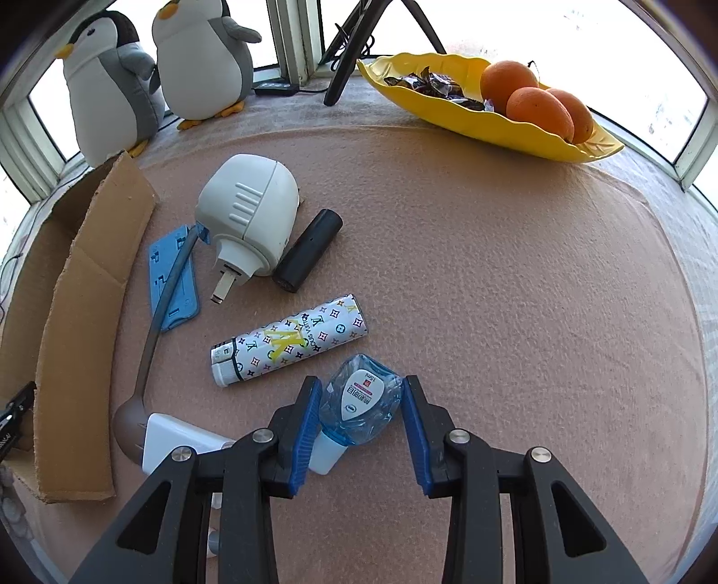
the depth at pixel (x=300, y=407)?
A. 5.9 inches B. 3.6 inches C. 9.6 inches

B

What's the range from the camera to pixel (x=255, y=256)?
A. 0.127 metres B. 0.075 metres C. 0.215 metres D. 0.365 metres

A

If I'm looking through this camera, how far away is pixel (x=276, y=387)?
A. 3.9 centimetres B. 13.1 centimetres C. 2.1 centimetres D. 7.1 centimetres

B

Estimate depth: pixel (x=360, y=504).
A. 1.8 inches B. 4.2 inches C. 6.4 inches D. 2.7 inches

B

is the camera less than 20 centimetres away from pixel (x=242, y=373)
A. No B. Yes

B

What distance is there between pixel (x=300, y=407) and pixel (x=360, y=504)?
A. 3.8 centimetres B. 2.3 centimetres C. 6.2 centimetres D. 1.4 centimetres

C

